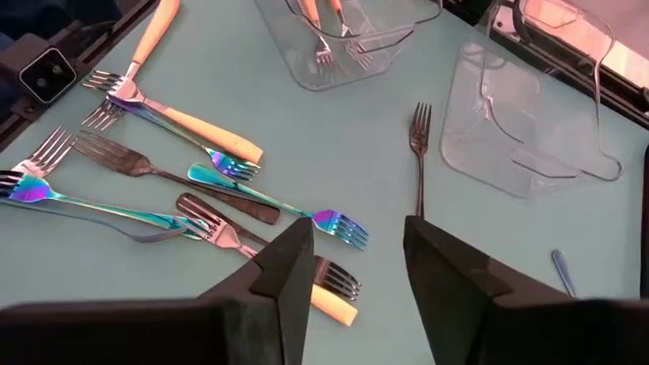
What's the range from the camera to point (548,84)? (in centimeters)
52.9 centimeters.

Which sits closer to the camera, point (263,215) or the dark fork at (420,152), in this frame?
Point (263,215).

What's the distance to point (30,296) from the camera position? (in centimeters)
27.6 centimeters.

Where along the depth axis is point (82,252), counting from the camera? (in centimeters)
29.5 centimeters.

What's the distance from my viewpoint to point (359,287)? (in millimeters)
347 millimeters.

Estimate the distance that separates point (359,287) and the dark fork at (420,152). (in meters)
0.186 meters.

